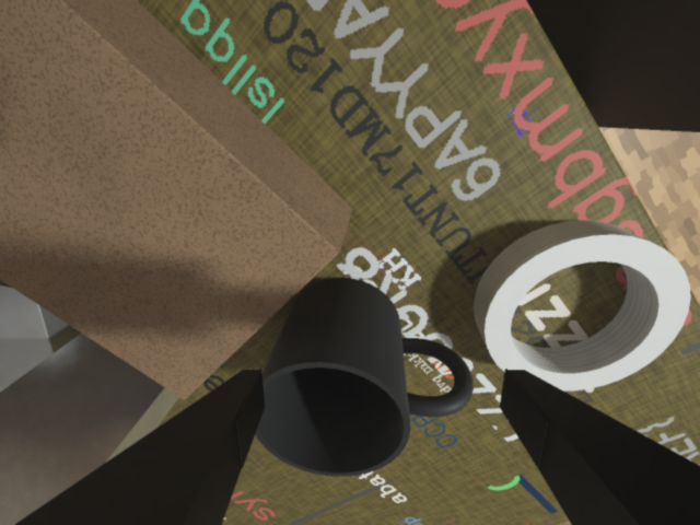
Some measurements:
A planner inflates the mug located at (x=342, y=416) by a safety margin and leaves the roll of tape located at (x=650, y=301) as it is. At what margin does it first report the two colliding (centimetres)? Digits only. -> 1.8
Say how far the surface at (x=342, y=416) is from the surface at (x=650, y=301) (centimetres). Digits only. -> 18.9
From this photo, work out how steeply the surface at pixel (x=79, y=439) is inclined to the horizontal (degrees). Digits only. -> 90
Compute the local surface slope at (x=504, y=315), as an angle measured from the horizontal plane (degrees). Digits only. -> 0
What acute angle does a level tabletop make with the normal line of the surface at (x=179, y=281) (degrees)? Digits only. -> 90
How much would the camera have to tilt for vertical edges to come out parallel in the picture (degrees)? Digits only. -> 65
